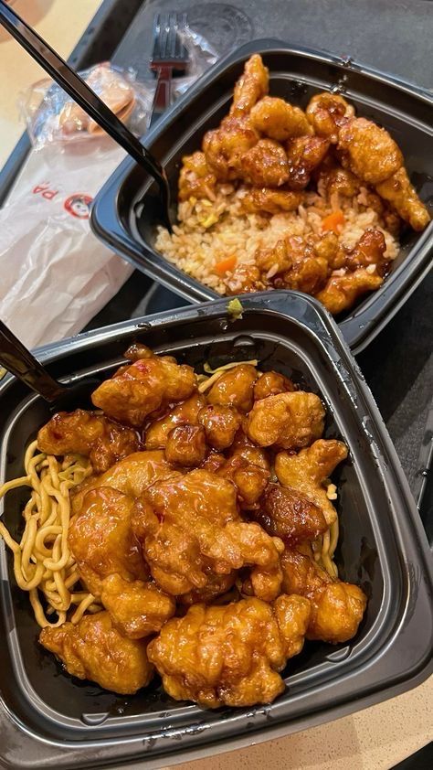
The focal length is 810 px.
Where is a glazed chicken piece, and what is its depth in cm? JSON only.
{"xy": [230, 650], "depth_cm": 31.5}
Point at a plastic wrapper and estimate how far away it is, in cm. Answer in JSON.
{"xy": [111, 90], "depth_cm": 53.2}
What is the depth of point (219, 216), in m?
0.472
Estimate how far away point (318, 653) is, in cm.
33.4
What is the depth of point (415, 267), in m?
0.411
